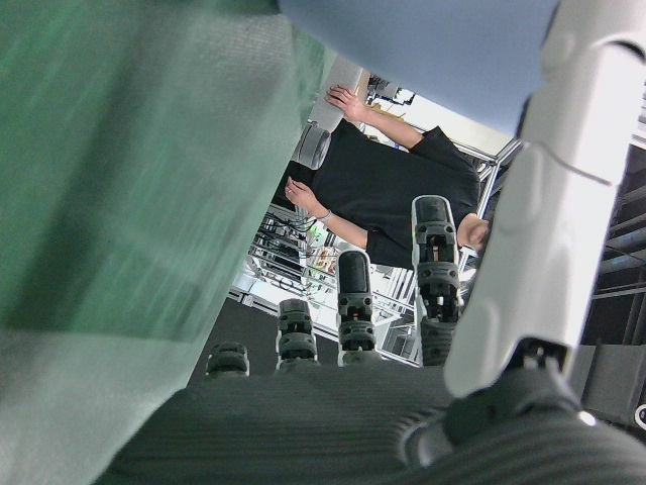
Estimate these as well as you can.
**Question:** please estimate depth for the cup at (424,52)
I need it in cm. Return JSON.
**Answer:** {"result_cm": 11.6}

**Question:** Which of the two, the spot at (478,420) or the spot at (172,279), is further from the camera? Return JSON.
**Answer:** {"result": "spot at (172,279)"}

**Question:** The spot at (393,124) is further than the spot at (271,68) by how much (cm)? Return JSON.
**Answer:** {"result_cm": 168.9}

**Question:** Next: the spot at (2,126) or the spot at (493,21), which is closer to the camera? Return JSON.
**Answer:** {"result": "spot at (2,126)"}

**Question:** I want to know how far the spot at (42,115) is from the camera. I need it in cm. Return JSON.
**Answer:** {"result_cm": 6.9}

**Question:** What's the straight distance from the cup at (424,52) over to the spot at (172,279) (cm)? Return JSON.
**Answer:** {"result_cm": 11.0}

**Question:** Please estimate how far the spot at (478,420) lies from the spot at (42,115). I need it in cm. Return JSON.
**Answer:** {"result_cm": 7.9}

